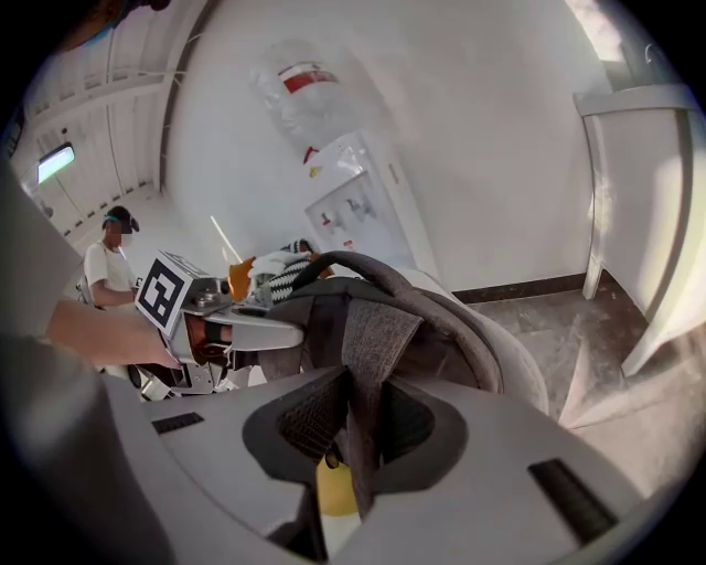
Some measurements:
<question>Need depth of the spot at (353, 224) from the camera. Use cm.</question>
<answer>About 47.0 cm</answer>
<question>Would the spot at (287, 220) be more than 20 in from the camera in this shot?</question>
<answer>Yes</answer>
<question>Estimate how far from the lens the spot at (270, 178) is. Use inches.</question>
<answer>About 32.3 in</answer>
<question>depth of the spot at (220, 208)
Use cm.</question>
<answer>About 121.0 cm</answer>
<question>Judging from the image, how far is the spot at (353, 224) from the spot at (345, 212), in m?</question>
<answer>About 0.042 m</answer>
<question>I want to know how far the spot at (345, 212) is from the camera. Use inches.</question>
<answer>About 17.7 in</answer>
